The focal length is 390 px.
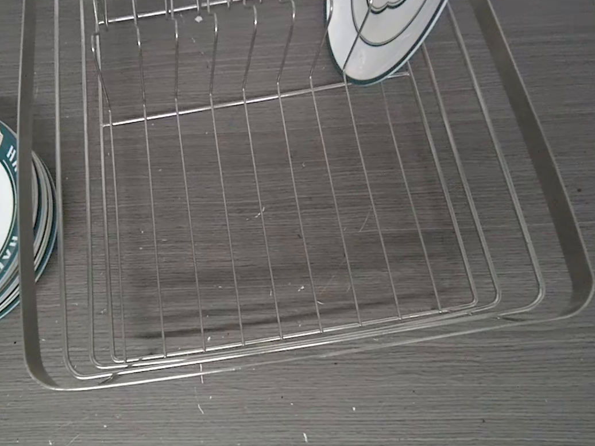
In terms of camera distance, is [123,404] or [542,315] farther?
[542,315]

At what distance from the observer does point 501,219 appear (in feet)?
1.175

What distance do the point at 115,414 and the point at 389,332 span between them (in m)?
0.227

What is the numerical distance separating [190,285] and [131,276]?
0.173 ft

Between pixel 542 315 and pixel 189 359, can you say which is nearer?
pixel 189 359

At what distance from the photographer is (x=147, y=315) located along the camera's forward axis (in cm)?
30.6

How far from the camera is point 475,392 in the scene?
310 mm

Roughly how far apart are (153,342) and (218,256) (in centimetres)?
8.7

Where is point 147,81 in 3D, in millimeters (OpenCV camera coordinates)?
(-153, -132, 378)

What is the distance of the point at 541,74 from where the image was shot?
41.0 cm

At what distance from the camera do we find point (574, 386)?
318 mm

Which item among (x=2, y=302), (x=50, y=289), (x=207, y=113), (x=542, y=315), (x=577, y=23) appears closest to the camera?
(x=2, y=302)

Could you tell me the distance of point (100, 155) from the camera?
0.350 m

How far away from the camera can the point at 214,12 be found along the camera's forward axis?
40.6cm

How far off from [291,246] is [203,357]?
0.114 metres

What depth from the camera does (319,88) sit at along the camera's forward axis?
38.6 cm

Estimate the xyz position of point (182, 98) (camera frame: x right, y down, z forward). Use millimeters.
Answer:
(-116, -113, 374)

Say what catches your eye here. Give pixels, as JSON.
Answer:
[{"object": "silver wire dish rack", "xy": [252, 215]}]
